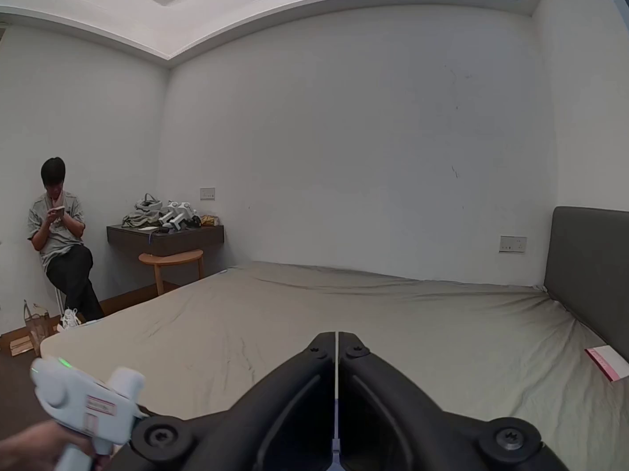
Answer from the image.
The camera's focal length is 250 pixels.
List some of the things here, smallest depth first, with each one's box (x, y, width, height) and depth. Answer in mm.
wooden stool: [138, 249, 65, 47], 1198 mm
dark wooden desk: [107, 225, 117, 31], 1425 mm

